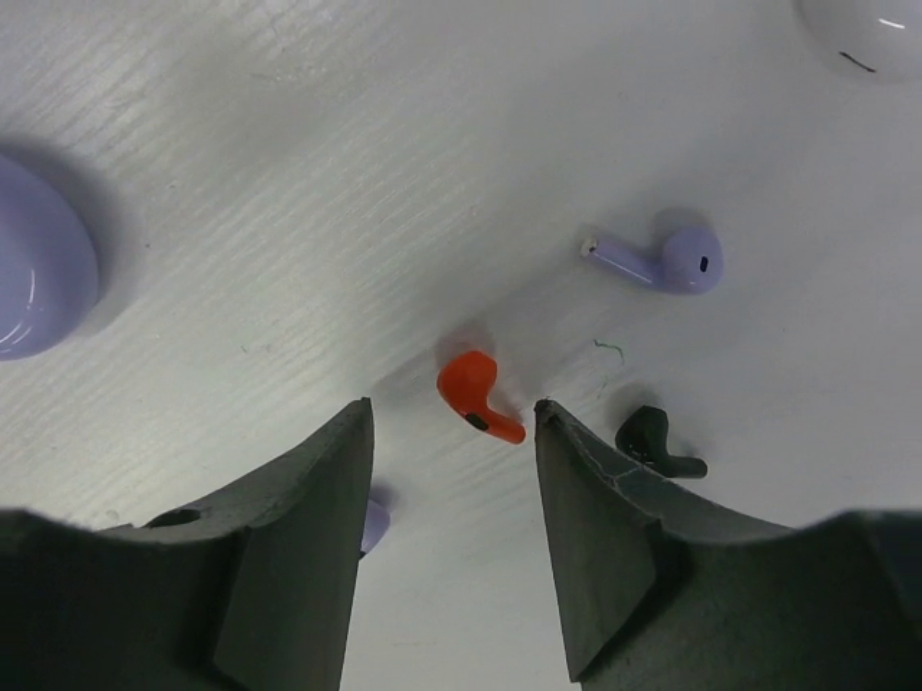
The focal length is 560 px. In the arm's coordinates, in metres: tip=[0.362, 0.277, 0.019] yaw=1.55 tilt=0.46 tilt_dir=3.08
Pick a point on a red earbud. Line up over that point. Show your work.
Red earbud: pixel (476, 396)
Spot straight below the gripper: (454, 410)
Offset right in the picture ≈ 0.006 m
Offset up in the picture ≈ 0.006 m
Picture right, in the arm's axes = (cos(yaw), sin(yaw)) = (cos(1.55), sin(1.55)) = (0.021, 1.000)
Picture up, in the arm's axes = (-sin(yaw), cos(yaw)) = (-1.000, 0.021)
Move = offset right × picture right + offset up × picture up = 0.006 × (0.021, 1.000) + 0.006 × (-1.000, 0.021) = (-0.006, 0.006) m
Target = tip + move = (0.362, 0.277) + (-0.006, 0.006) = (0.356, 0.283) m
Distance to move = √((-0.006)² + 0.006²) = 0.008 m
Lined up to begin with (within 0.02 m)? 0.008 < 0.02, so yes
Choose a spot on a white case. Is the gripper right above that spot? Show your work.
White case: pixel (872, 29)
Spot straight below the gripper: (454, 410)
Offset right in the picture ≈ 0.077 m
Offset up in the picture ≈ 0.089 m
Picture right, in the arm's axes = (cos(yaw), sin(yaw)) = (cos(1.55), sin(1.55)) = (0.021, 1.000)
Picture up, in the arm's axes = (-sin(yaw), cos(yaw)) = (-1.000, 0.021)
Move = offset right × picture right + offset up × picture up = 0.077 × (0.021, 1.000) + 0.089 × (-1.000, 0.021) = (-0.087, 0.079) m
Target = tip + move = (0.362, 0.277) + (-0.087, 0.079) = (0.275, 0.356) m
Distance to move = √((-0.087)² + 0.079²) = 0.118 m
Lined up (within 0.02 m)? 0.118 ≥ 0.02, so no
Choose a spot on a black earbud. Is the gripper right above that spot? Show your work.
Black earbud: pixel (656, 444)
Spot straight below the gripper: (454, 410)
Offset right in the picture ≈ 0.054 m
Offset up in the picture ≈ -0.009 m
Picture right, in the arm's axes = (cos(yaw), sin(yaw)) = (cos(1.55), sin(1.55)) = (0.021, 1.000)
Picture up, in the arm's axes = (-sin(yaw), cos(yaw)) = (-1.000, 0.021)
Move = offset right × picture right + offset up × picture up = 0.054 × (0.021, 1.000) + (-0.009) × (-1.000, 0.021) = (0.010, 0.054) m
Target = tip + move = (0.362, 0.277) + (0.010, 0.054) = (0.372, 0.331) m
Distance to move = √(0.010² + 0.054²) = 0.055 m
Lined up (within 0.02 m)? 0.055 ≥ 0.02, so no
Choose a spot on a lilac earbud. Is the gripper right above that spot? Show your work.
Lilac earbud: pixel (663, 259)
Spot straight below the gripper: (454, 410)
Offset right in the picture ≈ 0.049 m
Offset up in the picture ≈ 0.042 m
Picture right, in the arm's axes = (cos(yaw), sin(yaw)) = (cos(1.55), sin(1.55)) = (0.021, 1.000)
Picture up, in the arm's axes = (-sin(yaw), cos(yaw)) = (-1.000, 0.021)
Move = offset right × picture right + offset up × picture up = 0.049 × (0.021, 1.000) + 0.042 × (-1.000, 0.021) = (-0.041, 0.050) m
Target = tip + move = (0.362, 0.277) + (-0.041, 0.050) = (0.321, 0.327) m
Distance to move = √((-0.041)² + 0.050²) = 0.065 m
Lined up (within 0.02 m)? 0.065 ≥ 0.02, so no
